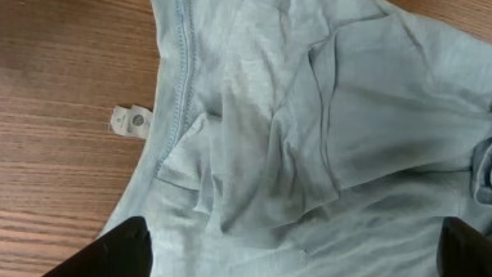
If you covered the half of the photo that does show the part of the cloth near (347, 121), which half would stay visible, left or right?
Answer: Left
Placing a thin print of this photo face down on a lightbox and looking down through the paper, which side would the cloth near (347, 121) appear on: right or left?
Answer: Left
